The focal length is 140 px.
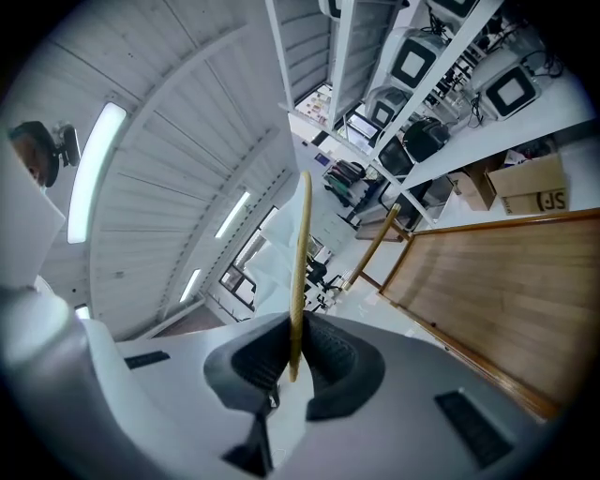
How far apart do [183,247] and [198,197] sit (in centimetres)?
123.1

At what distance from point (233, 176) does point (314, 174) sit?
2.57 metres

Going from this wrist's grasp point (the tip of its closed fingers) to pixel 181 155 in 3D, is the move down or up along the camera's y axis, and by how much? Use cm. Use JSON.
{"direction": "up", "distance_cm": 119.8}

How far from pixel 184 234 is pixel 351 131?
599.6 cm

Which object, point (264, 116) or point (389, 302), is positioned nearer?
point (389, 302)

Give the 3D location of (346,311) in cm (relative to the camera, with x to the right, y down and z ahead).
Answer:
(68.0, 95.7, 186.4)

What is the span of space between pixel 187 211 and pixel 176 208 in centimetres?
26.7

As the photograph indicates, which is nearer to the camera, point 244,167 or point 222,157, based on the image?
point 222,157

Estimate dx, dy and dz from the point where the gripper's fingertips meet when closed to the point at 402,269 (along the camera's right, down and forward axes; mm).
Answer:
(381, 36, 335)

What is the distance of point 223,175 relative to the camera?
7.450 ft

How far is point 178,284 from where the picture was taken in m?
2.80

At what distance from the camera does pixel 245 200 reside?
9.106ft

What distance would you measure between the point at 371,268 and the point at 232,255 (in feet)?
13.37

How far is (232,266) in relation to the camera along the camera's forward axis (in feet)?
14.83

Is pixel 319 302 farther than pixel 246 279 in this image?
No

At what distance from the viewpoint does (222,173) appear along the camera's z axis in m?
2.22

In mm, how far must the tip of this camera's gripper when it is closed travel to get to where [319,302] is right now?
2663

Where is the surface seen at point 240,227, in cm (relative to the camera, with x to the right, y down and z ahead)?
(-186.8, -55.8, 434.1)

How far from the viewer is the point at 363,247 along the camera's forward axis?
2.71 metres

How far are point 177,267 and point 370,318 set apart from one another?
3758mm

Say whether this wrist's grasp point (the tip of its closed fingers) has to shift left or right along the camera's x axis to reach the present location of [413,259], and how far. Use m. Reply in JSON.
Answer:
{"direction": "right", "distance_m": 0.408}

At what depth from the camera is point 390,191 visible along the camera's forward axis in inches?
60.78

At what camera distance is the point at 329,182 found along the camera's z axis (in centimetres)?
391.6

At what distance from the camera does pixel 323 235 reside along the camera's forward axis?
388.7cm

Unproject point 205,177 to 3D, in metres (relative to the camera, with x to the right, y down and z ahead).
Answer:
(-1.524, -1.102, 1.958)

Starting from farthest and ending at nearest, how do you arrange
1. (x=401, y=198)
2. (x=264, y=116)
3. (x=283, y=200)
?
(x=283, y=200) → (x=264, y=116) → (x=401, y=198)

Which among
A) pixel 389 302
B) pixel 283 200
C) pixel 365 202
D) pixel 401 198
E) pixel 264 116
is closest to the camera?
pixel 389 302
